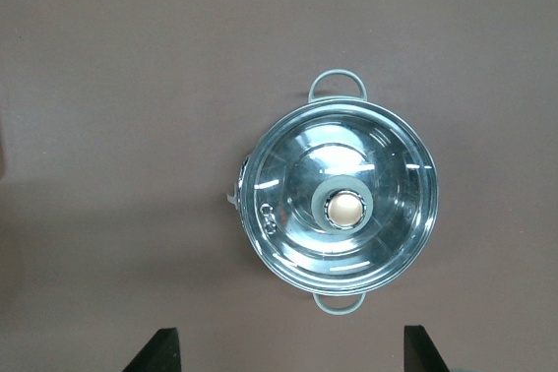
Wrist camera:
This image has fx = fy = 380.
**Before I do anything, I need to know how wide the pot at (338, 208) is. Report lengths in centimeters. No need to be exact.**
24

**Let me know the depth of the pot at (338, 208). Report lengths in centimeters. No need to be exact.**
41

